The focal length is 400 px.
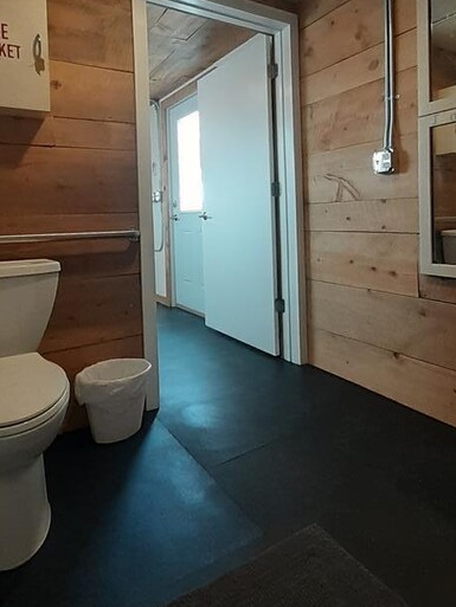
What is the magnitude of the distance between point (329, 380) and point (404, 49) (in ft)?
5.71

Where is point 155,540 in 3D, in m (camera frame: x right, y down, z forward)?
(-0.22, 0.67, 1.32)

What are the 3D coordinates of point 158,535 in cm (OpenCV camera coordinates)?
(-21, 67, 134)

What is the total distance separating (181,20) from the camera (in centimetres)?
230

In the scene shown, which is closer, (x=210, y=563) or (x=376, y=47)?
(x=210, y=563)

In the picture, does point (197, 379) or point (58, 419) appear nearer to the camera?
point (58, 419)

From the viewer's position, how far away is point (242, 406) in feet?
6.97

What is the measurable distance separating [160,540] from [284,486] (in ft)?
1.51

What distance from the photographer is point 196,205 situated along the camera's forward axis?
3747 mm

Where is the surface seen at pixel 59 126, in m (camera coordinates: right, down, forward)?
(-0.75, -0.79, 1.61)

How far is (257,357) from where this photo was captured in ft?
9.03

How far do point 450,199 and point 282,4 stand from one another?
4.96 ft

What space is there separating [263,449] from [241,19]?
2207 mm

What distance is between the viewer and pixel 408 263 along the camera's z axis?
6.27 feet

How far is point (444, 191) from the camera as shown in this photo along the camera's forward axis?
1.73 meters

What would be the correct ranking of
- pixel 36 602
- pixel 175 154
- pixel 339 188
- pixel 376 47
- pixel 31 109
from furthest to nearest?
pixel 175 154 → pixel 339 188 → pixel 376 47 → pixel 31 109 → pixel 36 602

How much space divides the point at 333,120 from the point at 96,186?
1342mm

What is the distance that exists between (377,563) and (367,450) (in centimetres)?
55

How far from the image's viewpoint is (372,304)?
211 cm

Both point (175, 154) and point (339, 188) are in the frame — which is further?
point (175, 154)

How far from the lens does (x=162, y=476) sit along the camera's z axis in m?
1.61

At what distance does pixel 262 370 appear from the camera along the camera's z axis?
8.33 ft

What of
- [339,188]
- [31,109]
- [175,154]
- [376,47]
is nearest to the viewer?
[31,109]
